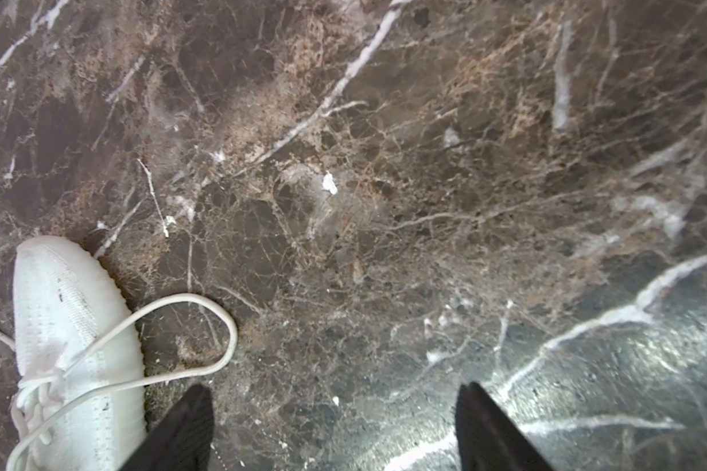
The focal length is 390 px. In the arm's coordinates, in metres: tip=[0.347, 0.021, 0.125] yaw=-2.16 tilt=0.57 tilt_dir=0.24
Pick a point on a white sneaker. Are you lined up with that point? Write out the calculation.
White sneaker: pixel (76, 346)
Spot straight below the gripper: (423, 271)
Offset right in the picture ≈ -0.230 m
Offset up in the picture ≈ -0.070 m
Picture right, in the arm's axes = (cos(yaw), sin(yaw)) = (cos(-2.16), sin(-2.16)) = (-0.556, -0.831)
Picture up, in the arm's axes = (-sin(yaw), cos(yaw)) = (0.831, -0.556)
Move = offset right × picture right + offset up × picture up = -0.230 × (-0.556, -0.831) + (-0.070) × (0.831, -0.556) = (0.070, 0.230) m
Goal = tip + move = (0.347, 0.021) + (0.070, 0.230) = (0.417, 0.251) m
Length of the move = √(0.070² + 0.230²) = 0.240 m
Lined up (within 0.02 m)? 0.240 ≥ 0.02, so no
